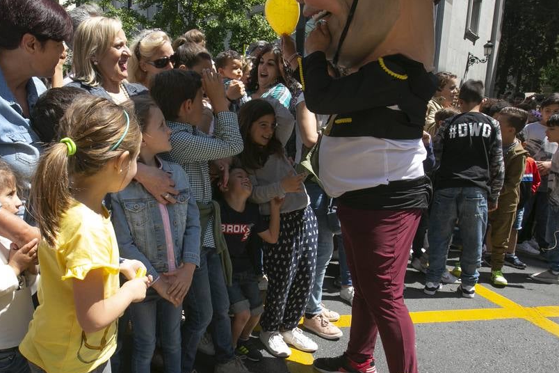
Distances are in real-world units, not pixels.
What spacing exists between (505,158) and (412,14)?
315 centimetres

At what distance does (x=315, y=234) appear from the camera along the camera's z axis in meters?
3.20

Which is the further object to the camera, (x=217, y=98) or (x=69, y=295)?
(x=217, y=98)

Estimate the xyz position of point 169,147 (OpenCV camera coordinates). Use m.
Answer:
(-0.50, -0.18, 2.12)

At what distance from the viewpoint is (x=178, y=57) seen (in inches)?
127

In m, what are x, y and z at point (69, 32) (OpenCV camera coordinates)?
(-0.84, -0.62, 1.85)

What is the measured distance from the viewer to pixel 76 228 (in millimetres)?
1348

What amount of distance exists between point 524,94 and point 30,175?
32.1 metres

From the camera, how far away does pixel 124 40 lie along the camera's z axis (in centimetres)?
252

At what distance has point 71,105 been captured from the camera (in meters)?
1.52

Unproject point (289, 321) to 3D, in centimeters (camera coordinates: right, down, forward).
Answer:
(6, 93, 324)

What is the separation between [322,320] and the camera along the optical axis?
3555 millimetres

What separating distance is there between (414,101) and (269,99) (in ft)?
3.43

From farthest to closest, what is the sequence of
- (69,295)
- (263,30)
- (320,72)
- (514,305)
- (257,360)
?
(263,30) → (514,305) → (257,360) → (320,72) → (69,295)

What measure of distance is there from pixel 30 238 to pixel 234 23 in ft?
45.6

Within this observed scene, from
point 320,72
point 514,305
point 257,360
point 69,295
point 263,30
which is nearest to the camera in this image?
point 69,295

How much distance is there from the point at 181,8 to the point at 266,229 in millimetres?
13886

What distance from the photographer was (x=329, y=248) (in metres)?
3.74

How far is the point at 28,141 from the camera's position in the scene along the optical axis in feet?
5.85

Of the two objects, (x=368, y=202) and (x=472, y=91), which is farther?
(x=472, y=91)

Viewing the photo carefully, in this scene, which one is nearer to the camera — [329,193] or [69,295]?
[69,295]

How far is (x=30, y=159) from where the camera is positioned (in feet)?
5.85

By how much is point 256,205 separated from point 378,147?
0.84 meters
